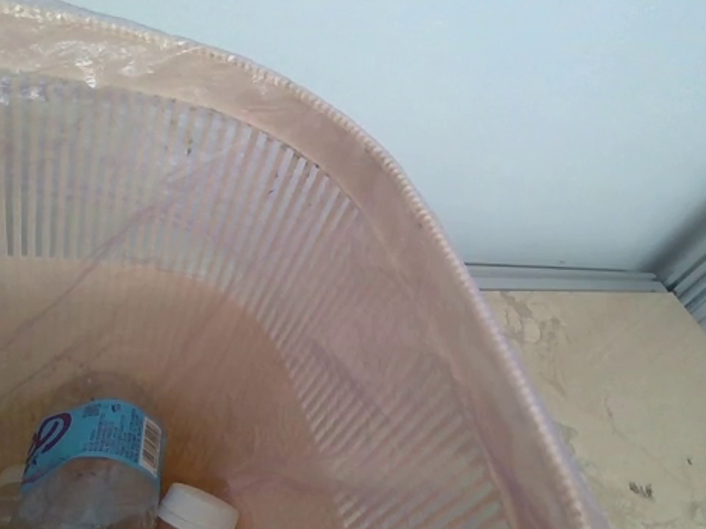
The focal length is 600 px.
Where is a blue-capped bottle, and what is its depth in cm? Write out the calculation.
Location: (90, 484)
Endpoints: (21, 483), (155, 505)
Size in pixels = sqrt((155 - 21)^2 + (505 - 483)^2) = 136 px
Real size: about 6.5 cm
Depth = focal length * real size / size in pixels = 600 * 6.5 / 136 = 28.7 cm
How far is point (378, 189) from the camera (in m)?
0.21
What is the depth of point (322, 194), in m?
0.23
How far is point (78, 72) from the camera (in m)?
0.20
